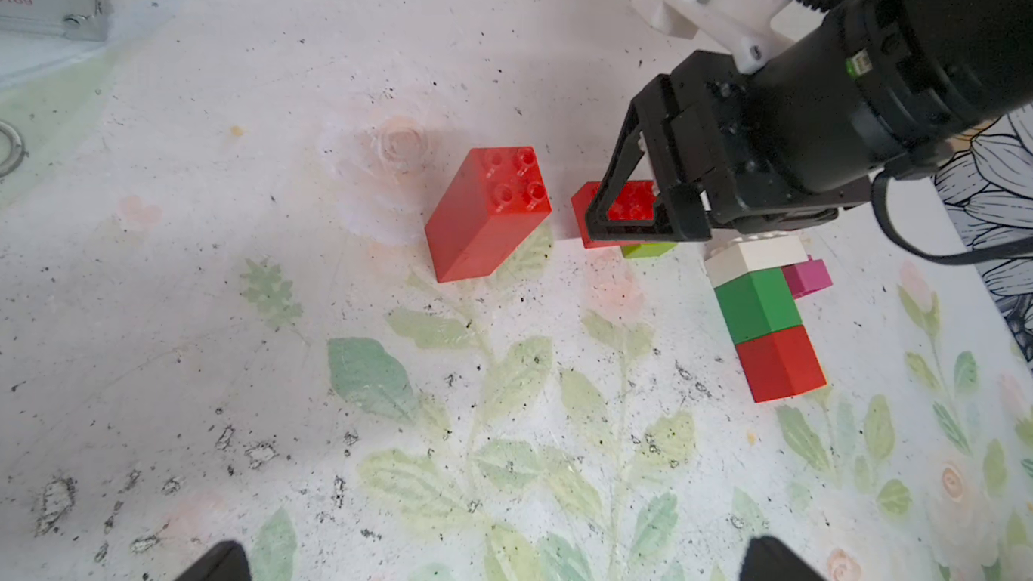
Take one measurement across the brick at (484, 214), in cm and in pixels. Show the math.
True span ≈ 4.1 cm
Endpoints: (451, 182), (517, 245)
Apparent span = sqrt((517 - 451)^2 + (245 - 182)^2) = 91 px
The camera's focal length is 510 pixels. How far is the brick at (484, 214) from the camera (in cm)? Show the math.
Distance = focal length * true span / apparent span = 510 * 4.1 / 91 = 23.0 cm
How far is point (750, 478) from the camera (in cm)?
31.8
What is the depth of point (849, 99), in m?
0.178
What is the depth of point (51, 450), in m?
0.193
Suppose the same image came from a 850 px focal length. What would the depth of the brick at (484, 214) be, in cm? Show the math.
Distance = focal length * true span / apparent span = 850 * 4.1 / 91 = 38.3 cm
